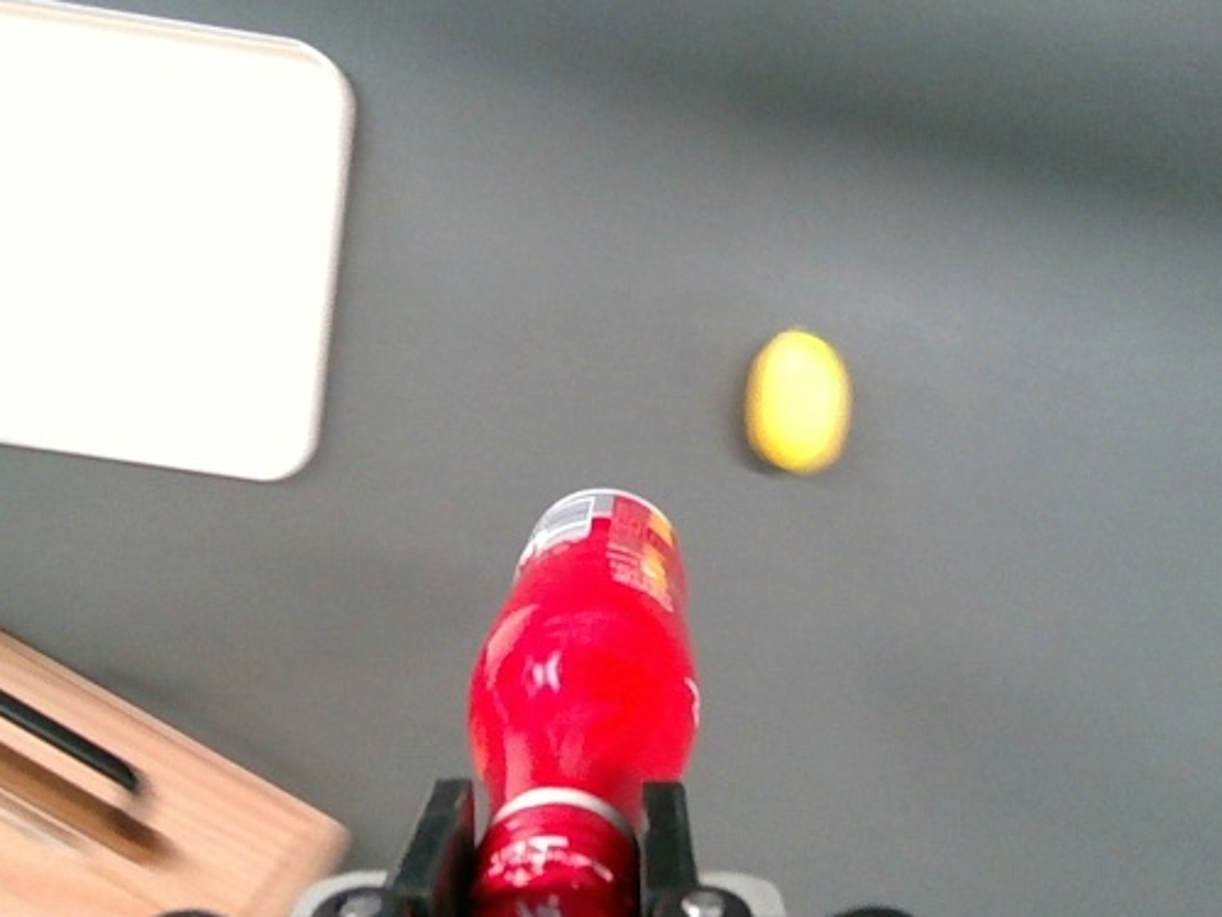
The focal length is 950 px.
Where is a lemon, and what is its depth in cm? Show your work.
Location: (800, 399)
Endpoints: (793, 472), (803, 331)
Apparent span = √((803 - 793)² + (472 - 331)²) = 141 px
Real span ≈ 8.7 cm
Distance = focal length × real span / apparent span = 950 × 8.7 / 141 = 58.6 cm
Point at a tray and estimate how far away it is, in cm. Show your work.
Location: (81, 243)
Endpoints: (29, 445), (92, 10)
Apparent span = √((92 - 29)² + (445 - 10)²) = 440 px
Real span ≈ 27.2 cm
Distance = focal length × real span / apparent span = 950 × 27.2 / 440 = 58.7 cm
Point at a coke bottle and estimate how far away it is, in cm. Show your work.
Location: (580, 693)
Endpoints: (472, 754), (690, 754)
Apparent span = 690 - 472 = 218 px
Real span ≈ 4.2 cm
Distance = focal length × real span / apparent span = 950 × 4.2 / 218 = 18.3 cm
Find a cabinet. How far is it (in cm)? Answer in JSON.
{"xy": [32, 830], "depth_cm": 45.6}
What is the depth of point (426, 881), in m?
0.121
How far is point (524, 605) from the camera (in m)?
0.198
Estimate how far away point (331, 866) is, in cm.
60.0
